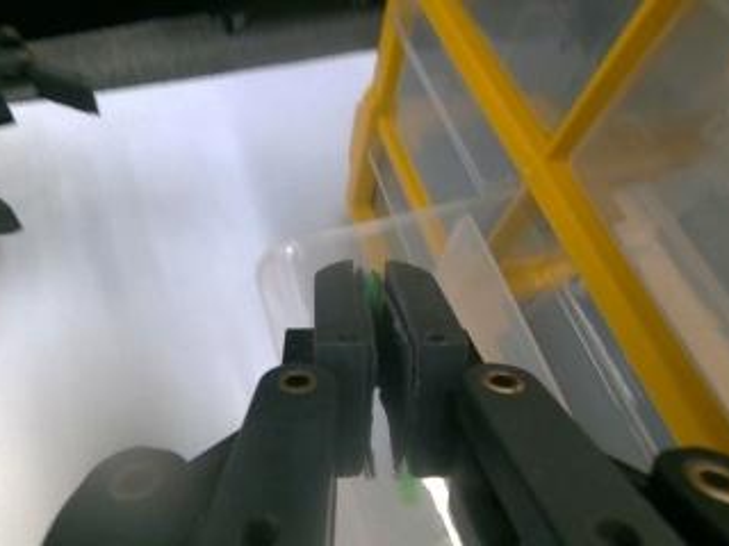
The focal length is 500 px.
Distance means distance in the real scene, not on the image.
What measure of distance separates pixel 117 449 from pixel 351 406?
0.29 metres

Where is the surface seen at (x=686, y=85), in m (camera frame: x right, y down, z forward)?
(0.076, -0.045, 0.123)

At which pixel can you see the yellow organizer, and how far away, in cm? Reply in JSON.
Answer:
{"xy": [570, 194], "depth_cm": 16.4}

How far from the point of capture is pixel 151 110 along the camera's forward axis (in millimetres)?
435

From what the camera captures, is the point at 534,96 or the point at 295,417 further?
the point at 534,96

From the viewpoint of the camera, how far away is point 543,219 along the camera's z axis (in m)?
0.21

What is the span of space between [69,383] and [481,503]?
33.1 cm

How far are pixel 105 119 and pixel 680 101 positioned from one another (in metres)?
0.44

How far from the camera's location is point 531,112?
0.18m

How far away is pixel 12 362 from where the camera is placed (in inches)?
12.55

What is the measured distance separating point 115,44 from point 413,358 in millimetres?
1485

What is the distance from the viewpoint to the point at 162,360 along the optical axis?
0.33m

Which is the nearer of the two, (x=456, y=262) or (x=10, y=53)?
(x=456, y=262)

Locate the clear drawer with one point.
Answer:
[486, 296]

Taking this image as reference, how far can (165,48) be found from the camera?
126.5cm

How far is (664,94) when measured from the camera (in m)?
0.13

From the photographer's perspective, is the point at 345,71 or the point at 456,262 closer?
the point at 456,262

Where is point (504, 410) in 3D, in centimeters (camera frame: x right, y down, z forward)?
(1.8, 1.8, 6.6)

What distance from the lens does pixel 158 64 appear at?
1.24 meters
